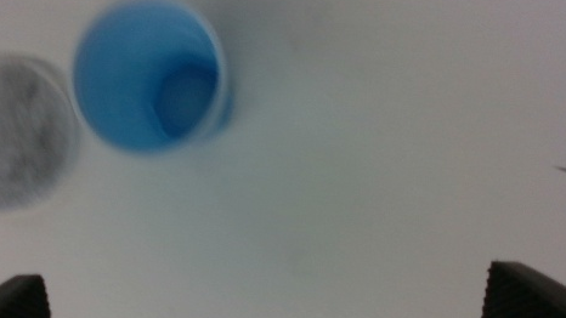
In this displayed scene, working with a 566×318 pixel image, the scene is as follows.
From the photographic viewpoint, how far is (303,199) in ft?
0.966

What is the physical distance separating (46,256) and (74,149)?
63mm

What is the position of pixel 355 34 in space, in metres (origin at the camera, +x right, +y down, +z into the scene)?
(0.038, -0.065, 0.296)

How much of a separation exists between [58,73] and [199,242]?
12.5 cm

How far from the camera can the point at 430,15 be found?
294 mm

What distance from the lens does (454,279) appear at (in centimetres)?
28.7

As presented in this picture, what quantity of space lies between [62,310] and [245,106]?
155mm

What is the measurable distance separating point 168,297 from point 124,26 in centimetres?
14.7

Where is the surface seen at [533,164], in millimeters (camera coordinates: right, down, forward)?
(125, 3, 286)

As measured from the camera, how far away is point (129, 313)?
298mm

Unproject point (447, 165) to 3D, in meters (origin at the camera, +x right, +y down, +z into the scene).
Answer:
(0.084, 0.004, 0.289)

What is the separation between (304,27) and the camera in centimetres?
29.8

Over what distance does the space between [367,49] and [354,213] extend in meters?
0.086

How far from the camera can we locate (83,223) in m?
0.302

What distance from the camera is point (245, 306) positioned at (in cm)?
29.5

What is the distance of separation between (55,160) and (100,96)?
0.079 meters

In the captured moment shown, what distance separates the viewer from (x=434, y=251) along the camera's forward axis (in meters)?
0.288

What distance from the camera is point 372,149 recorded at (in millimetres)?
293
